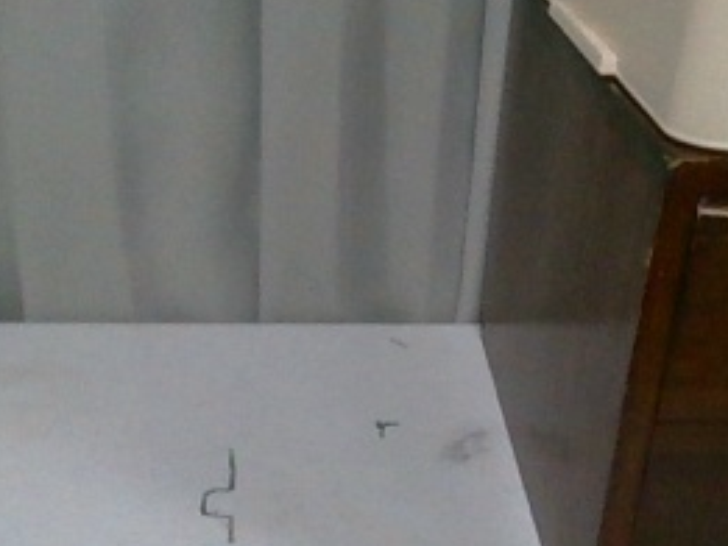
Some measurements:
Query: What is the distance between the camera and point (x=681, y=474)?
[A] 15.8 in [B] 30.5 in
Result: A
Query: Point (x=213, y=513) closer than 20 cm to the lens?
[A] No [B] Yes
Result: A
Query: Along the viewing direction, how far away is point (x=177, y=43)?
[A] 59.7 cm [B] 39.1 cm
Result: A
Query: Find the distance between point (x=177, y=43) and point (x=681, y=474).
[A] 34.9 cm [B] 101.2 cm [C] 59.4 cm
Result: A
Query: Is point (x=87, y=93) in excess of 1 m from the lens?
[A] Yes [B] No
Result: B
